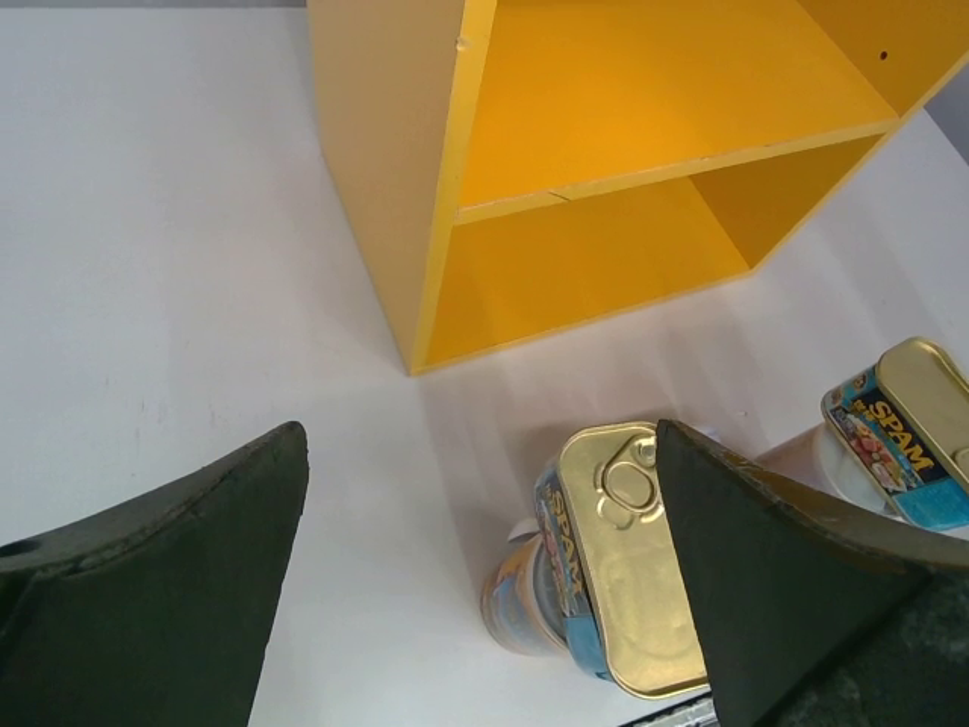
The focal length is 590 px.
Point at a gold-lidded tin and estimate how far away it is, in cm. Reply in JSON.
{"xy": [630, 635], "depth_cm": 21.3}
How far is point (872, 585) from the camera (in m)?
0.064
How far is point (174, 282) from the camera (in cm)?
45.2
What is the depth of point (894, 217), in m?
0.631
